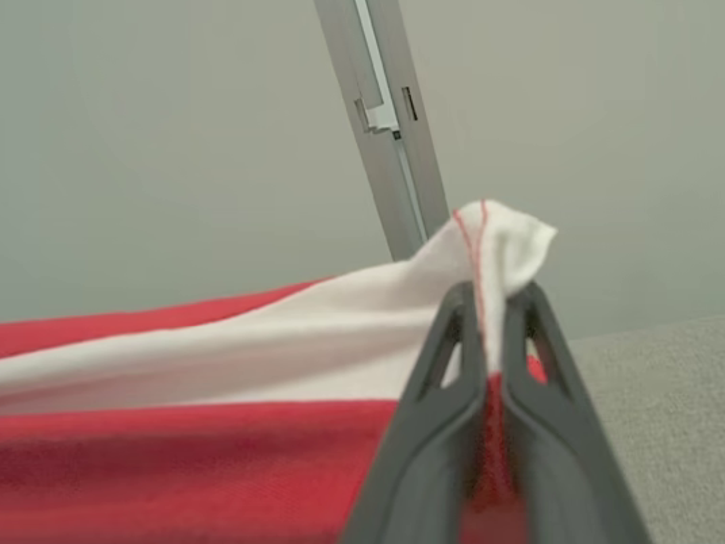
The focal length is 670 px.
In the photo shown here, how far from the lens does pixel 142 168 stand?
745 mm

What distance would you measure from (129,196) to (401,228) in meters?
0.30

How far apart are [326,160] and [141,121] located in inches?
7.67

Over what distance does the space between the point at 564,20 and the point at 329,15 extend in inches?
8.97

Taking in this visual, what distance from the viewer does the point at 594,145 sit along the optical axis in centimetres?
65.0

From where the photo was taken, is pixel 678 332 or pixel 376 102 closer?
pixel 678 332

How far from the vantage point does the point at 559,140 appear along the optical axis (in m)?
0.66

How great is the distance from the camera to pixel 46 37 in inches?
27.69

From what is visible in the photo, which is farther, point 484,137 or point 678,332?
point 484,137

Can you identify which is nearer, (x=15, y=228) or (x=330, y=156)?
(x=330, y=156)

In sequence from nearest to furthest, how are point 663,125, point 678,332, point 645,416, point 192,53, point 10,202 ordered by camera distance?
point 645,416, point 678,332, point 663,125, point 192,53, point 10,202

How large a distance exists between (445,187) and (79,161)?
39.2 cm

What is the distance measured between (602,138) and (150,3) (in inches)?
18.34

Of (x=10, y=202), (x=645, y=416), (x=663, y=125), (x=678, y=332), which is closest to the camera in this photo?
(x=645, y=416)

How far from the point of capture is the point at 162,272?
79.4 centimetres

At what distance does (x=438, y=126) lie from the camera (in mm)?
677

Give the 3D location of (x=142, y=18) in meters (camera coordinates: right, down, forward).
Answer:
(-0.212, -0.249, 0.677)

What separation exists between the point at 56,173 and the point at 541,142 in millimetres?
522

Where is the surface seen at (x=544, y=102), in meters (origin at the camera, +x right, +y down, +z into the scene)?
(0.183, -0.171, 0.644)

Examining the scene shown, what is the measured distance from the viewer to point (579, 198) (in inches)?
26.67

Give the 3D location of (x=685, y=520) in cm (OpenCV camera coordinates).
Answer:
(13.2, 10.3, 25.7)

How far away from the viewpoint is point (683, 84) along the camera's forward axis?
1.990 ft

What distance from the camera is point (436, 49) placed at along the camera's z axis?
0.65 meters
